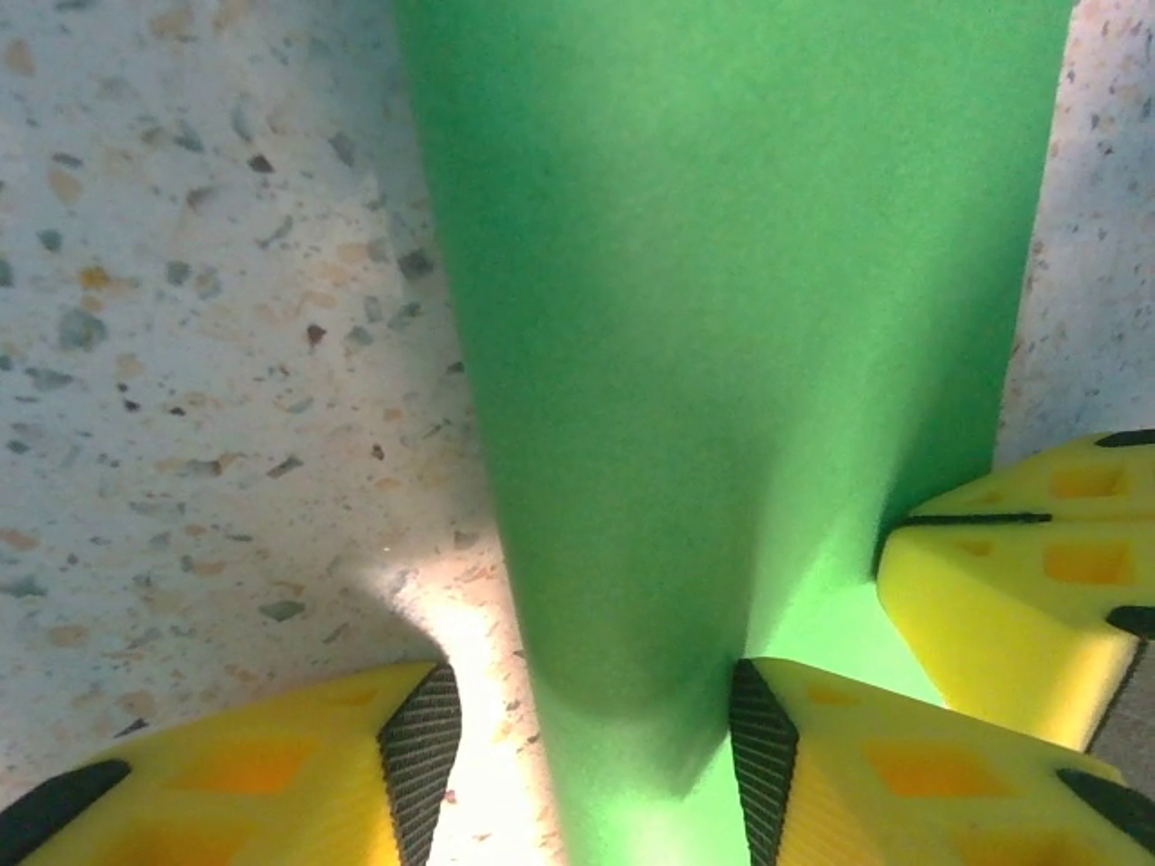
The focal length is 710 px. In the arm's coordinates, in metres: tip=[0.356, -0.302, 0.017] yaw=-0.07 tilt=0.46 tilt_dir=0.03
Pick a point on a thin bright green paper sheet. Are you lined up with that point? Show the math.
Thin bright green paper sheet: at (735, 224)
Going straight down, the gripper lands at: (580, 680)
Offset right in the picture ≈ 0.019 m
Offset up in the picture ≈ 0.058 m
Picture right, in the arm's axes = (cos(yaw), sin(yaw)) = (cos(-0.07), sin(-0.07)) = (0.998, -0.070)
Picture up, in the arm's axes = (-sin(yaw), cos(yaw)) = (0.070, 0.998)
Move = offset right * picture right + offset up * picture up = 0.019 * (0.998, -0.070) + 0.058 * (0.070, 0.998) = (0.023, 0.057) m
New position = tip + move = (0.356, -0.302) + (0.023, 0.057) = (0.379, -0.245) m
Length of the move = sqrt(0.023^2 + 0.057^2) = 0.061 m
Lined up (within 0.02 m)? 0.061 >= 0.02, so no
